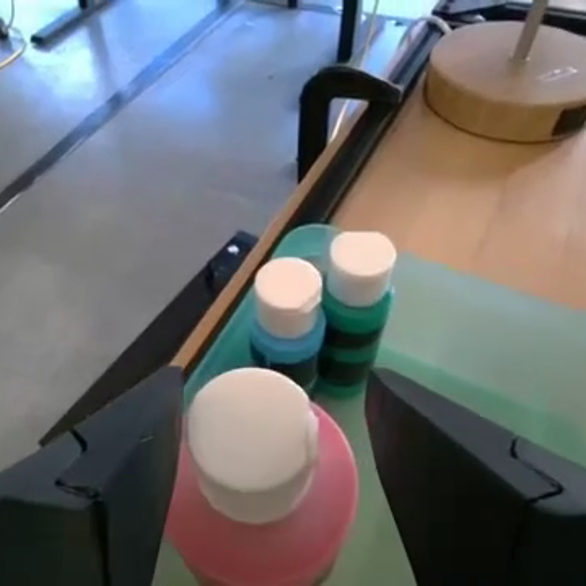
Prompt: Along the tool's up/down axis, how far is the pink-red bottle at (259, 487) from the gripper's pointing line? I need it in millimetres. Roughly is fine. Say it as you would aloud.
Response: Down by thirteen millimetres.

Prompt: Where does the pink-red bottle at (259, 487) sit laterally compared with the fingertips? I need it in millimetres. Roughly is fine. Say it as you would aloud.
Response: Left by three millimetres.

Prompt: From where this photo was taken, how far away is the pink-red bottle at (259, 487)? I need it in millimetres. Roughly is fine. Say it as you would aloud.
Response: One hundred millimetres.

